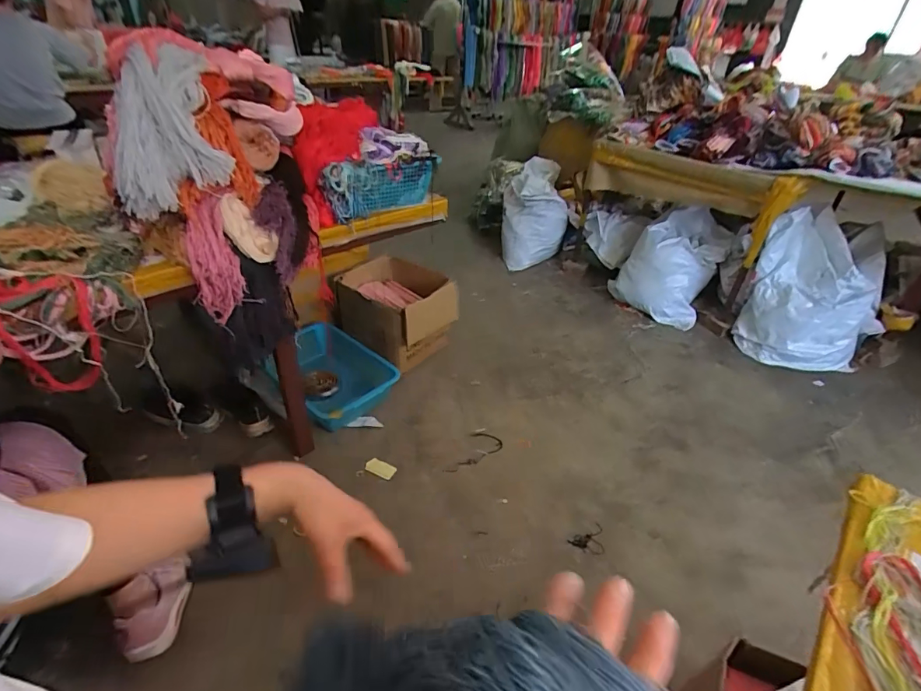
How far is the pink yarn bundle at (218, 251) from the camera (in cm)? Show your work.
Opposite edges: (197, 202), (228, 318)
Actual span ≈ 22.3 cm
Apparent span = sqrt((228 - 197)^2 + (318 - 202)^2) = 120 px
Focal length ≈ 450 px
Depth = focal length * actual span / apparent span = 450 * 22.3 / 120 = 83.6 cm
